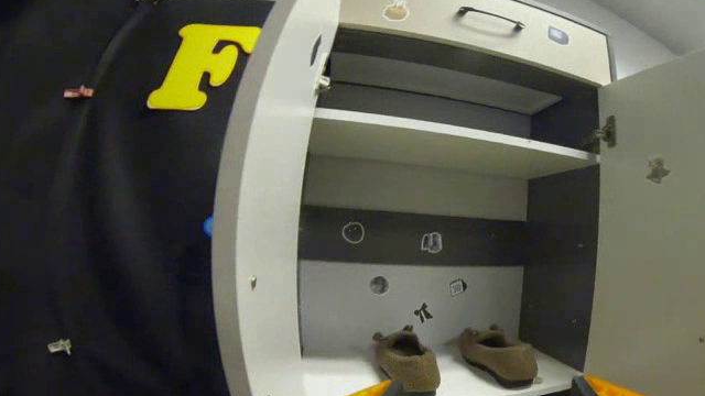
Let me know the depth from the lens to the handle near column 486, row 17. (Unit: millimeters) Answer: 503
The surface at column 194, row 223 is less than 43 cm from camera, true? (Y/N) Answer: N
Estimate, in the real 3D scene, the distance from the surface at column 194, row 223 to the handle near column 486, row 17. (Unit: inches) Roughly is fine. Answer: 33
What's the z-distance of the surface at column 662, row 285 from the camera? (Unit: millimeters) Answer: 315
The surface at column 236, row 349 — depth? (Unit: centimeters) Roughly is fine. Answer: 18
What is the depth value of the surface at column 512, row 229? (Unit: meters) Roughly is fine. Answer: 0.72
